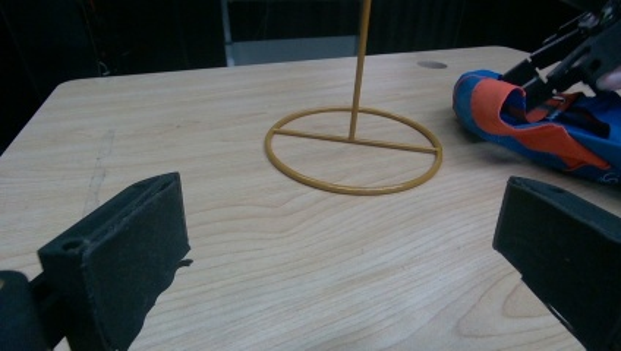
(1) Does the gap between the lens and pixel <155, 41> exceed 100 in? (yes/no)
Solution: no
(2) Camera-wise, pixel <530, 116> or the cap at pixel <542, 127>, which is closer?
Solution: cap at pixel <542, 127>
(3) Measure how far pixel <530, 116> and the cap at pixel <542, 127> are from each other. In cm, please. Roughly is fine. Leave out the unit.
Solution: 7
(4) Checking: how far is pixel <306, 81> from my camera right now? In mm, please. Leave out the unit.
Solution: 454
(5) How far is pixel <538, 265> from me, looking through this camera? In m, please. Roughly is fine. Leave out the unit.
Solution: 0.08
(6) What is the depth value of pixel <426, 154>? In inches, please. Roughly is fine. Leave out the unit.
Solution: 11
